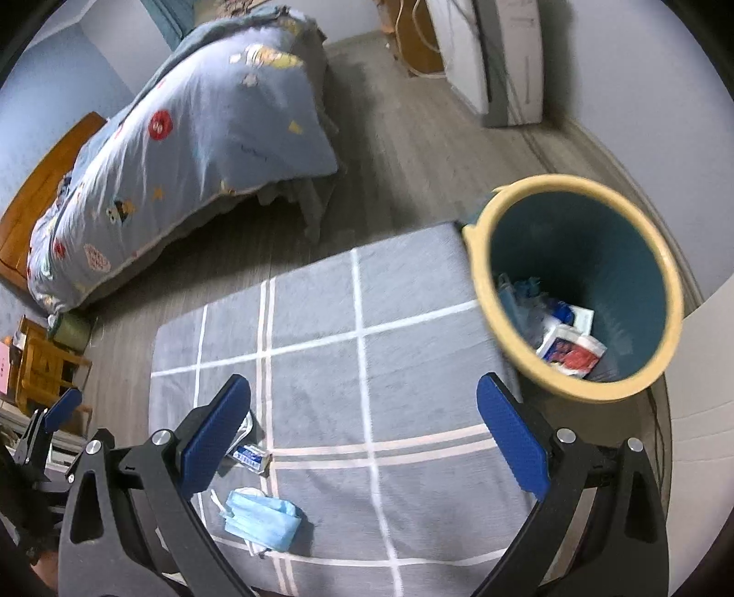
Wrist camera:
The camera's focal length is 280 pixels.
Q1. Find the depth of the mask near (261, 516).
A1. 0.203m.

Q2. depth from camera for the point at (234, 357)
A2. 0.338m or so.

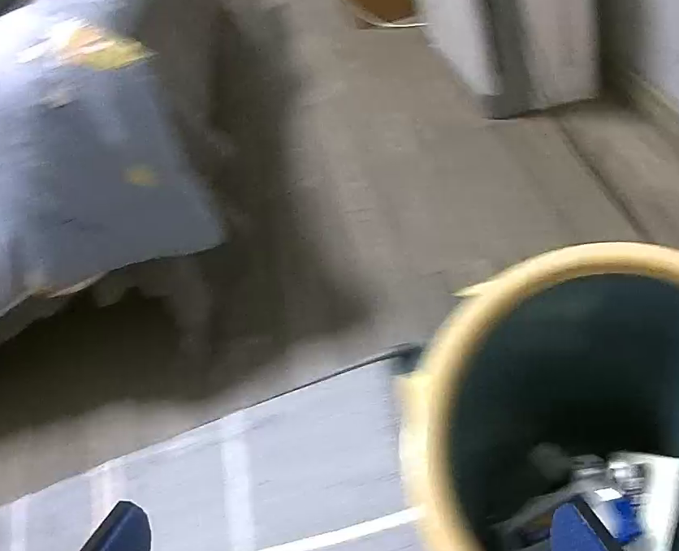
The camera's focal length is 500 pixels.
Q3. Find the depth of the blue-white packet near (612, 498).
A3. 0.339m.

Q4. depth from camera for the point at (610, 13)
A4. 0.737m or so.

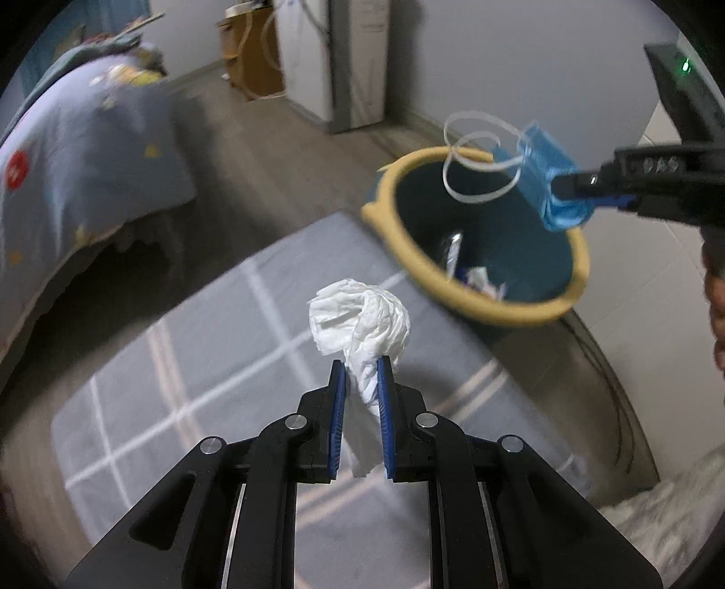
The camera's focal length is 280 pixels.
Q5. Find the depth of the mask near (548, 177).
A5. 0.147m.

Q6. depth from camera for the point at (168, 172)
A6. 0.371m or so.

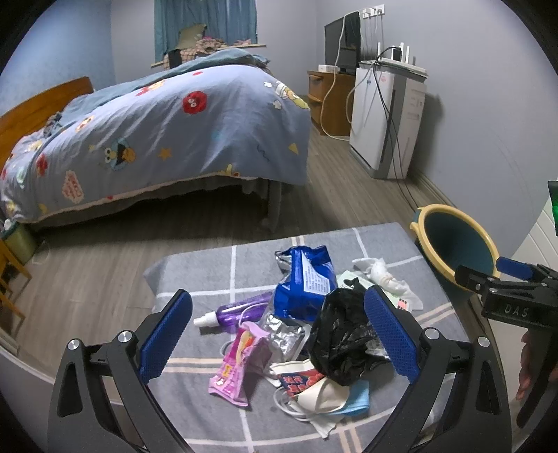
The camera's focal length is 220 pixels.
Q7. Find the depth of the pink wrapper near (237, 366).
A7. 0.226m.

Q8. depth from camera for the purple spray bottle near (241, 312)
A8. 0.287m or so.

